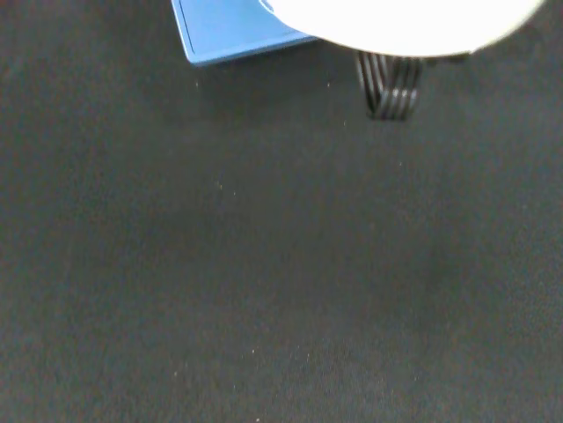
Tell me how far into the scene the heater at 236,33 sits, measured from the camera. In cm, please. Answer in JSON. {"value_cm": 25.4}
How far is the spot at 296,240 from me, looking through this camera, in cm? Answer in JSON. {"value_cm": 26.5}
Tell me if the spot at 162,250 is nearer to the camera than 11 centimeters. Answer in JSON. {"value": false}
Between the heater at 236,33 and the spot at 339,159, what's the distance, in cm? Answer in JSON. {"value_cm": 7.8}
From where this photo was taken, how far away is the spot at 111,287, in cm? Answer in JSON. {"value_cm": 26.5}
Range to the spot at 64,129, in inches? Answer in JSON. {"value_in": 11.0}
